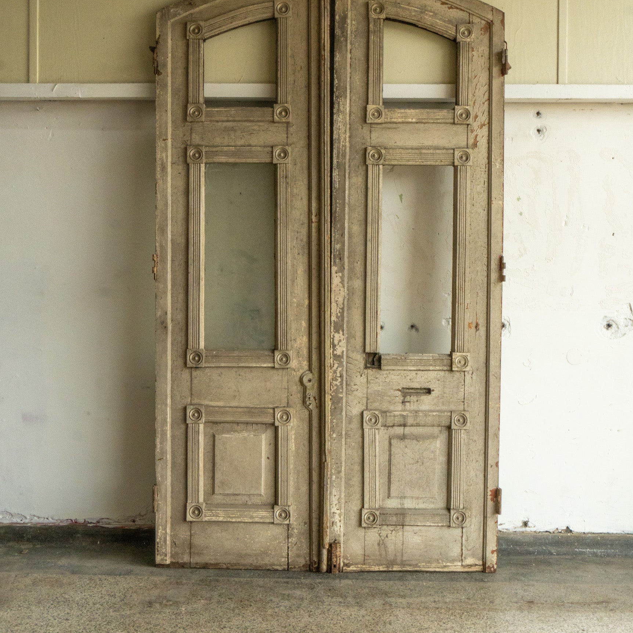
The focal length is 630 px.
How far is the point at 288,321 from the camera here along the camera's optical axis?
9.45 ft

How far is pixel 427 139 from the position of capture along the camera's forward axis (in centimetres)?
283

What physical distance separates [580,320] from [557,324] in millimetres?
110

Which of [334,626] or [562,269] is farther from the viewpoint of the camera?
[562,269]

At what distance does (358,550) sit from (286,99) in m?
2.07

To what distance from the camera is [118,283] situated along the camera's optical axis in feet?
10.3

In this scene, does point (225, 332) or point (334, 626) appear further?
point (225, 332)

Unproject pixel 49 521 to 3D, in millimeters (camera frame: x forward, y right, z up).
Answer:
(3211, -1330, -1018)

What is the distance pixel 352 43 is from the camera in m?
2.81

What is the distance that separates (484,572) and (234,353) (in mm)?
1516

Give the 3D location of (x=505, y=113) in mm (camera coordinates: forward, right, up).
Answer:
(3017, 912, 978)

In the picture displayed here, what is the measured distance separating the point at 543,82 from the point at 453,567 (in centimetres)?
227

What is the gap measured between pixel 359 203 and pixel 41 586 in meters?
2.17

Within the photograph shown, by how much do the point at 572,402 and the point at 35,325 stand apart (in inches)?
105

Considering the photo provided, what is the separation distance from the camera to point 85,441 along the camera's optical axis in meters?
3.18

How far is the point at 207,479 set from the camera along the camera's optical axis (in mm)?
2945

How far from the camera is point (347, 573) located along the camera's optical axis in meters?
2.91

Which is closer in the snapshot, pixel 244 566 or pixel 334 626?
pixel 334 626

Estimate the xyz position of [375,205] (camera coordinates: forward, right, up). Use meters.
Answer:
(2.83, 0.26, 0.50)

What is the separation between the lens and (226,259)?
2.93 m

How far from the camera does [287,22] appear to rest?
2808 millimetres
